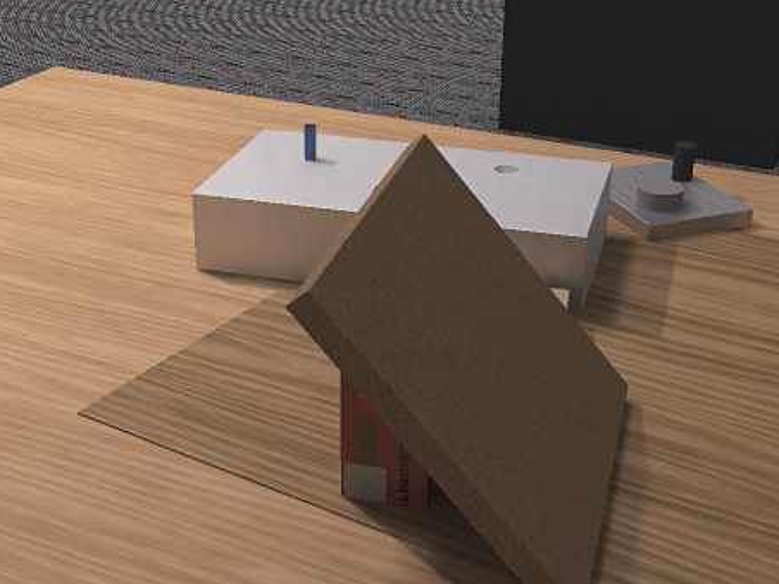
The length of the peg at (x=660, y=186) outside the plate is 12 millimeters.
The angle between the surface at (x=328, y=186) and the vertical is 90 degrees.
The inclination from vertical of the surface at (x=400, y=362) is 41 degrees.
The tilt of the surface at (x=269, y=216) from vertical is 0 degrees.
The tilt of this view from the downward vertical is 64 degrees.
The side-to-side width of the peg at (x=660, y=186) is 28 millimeters.
